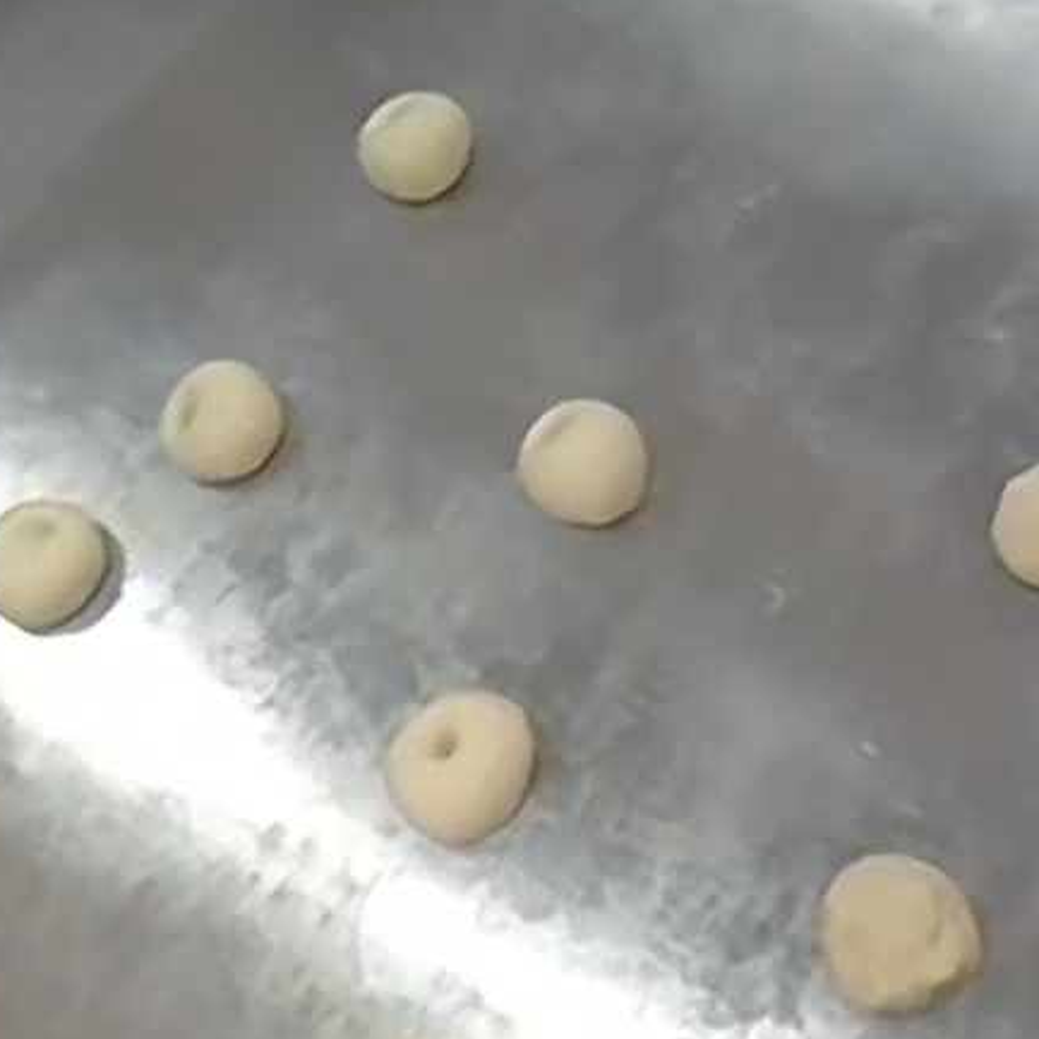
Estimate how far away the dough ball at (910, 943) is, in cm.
55.2
